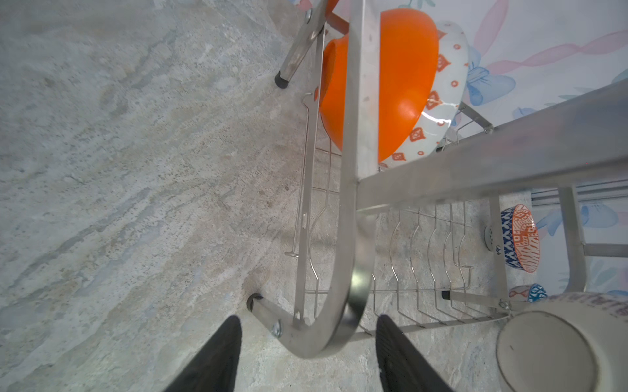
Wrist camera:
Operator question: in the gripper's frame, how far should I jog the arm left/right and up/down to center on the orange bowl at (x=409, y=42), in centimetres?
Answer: The gripper should go 6.7 centimetres right and 10.9 centimetres up.
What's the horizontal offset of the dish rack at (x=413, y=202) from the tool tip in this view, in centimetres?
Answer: Something like 3.4 centimetres right.
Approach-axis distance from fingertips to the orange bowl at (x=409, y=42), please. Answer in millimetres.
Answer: 109 millimetres more.
